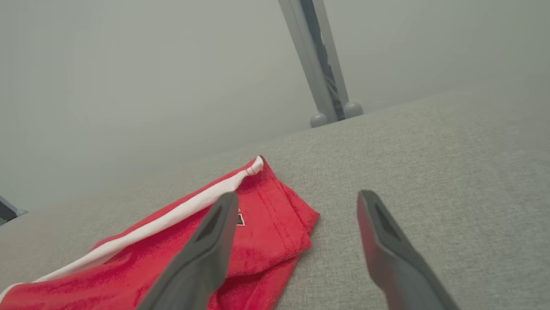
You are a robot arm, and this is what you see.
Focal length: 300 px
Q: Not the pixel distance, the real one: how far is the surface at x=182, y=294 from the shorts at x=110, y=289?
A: 198mm.
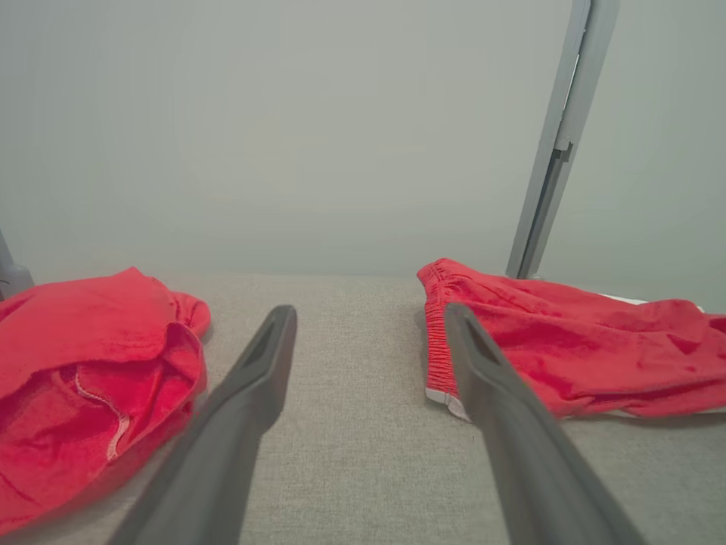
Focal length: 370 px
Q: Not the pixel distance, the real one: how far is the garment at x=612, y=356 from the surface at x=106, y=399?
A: 319mm.
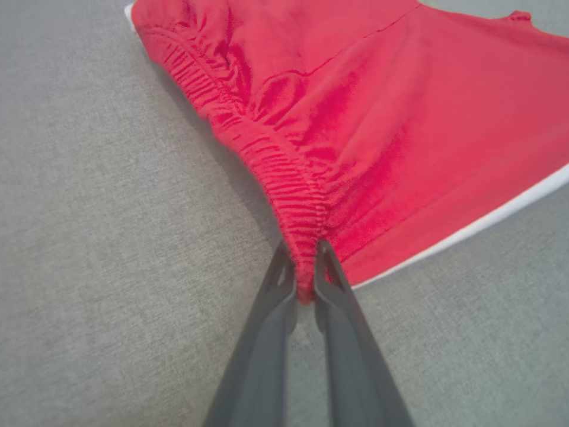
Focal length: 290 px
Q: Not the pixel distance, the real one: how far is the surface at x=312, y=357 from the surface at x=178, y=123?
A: 136mm.
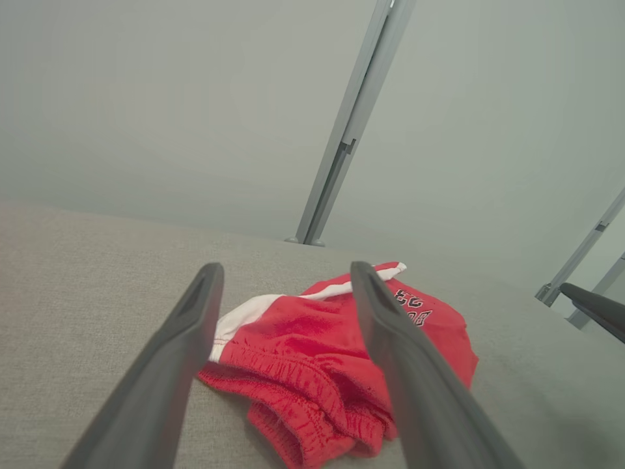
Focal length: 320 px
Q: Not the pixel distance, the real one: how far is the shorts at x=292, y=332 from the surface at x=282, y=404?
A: 60mm.
